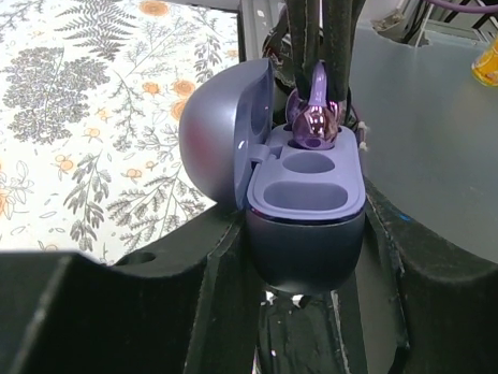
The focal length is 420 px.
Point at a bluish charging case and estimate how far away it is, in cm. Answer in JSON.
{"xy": [302, 198], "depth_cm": 9.5}
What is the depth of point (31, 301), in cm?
3.2
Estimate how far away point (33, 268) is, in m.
0.033
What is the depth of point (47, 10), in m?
0.549
